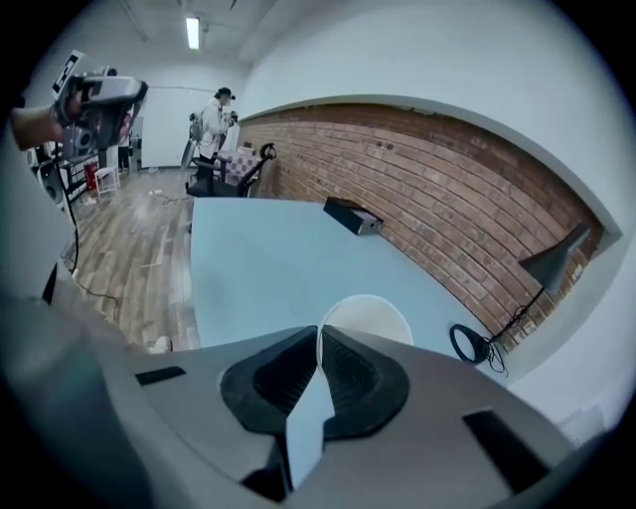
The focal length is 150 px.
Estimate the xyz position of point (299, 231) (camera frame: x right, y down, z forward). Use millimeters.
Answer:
(-74, -78, 526)

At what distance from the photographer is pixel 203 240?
0.331 m

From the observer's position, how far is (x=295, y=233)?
50.7 cm

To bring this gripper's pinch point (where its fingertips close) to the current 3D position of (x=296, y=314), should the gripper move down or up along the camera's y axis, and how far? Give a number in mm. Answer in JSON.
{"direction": "down", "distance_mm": 64}

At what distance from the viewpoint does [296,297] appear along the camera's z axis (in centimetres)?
30.2

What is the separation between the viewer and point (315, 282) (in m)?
0.354

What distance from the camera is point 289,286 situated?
1.047 feet

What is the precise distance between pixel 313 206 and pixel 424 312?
696 mm

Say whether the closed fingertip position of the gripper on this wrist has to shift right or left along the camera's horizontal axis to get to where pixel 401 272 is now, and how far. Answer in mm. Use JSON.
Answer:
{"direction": "right", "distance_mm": 320}

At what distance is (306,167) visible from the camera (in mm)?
1174

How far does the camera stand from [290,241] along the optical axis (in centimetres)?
46.1

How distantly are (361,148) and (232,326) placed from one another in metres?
1.017

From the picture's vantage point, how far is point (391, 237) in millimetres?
741

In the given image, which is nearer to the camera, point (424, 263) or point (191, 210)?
point (424, 263)

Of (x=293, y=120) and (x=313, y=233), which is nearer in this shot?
(x=313, y=233)

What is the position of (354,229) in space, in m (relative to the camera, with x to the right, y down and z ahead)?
(0.152, -0.108, 0.664)

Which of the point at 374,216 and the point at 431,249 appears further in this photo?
the point at 374,216

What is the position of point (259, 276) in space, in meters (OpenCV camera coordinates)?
(-0.132, 0.052, 0.312)

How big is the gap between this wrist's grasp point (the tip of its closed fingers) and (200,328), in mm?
209

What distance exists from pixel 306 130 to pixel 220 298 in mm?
1462

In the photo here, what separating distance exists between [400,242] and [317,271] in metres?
0.530

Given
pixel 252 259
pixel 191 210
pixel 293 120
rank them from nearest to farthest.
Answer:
pixel 252 259, pixel 293 120, pixel 191 210

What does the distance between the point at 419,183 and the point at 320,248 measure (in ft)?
1.855

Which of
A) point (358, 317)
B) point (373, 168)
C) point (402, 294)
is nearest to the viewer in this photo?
point (358, 317)

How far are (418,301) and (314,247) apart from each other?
38.4 cm

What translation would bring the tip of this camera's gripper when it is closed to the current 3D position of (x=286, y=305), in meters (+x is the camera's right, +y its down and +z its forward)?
(-0.059, 0.050, 0.173)

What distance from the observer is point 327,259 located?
445 mm
